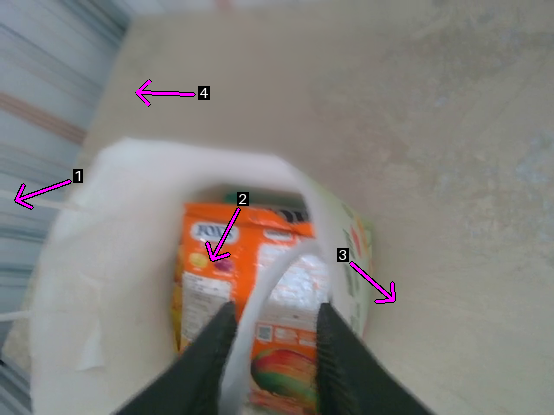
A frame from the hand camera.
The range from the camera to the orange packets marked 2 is 28 centimetres.
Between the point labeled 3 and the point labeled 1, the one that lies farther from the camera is the point labeled 1.
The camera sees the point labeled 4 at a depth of 64 centimetres.
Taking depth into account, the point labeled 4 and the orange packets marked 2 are 50 centimetres apart.
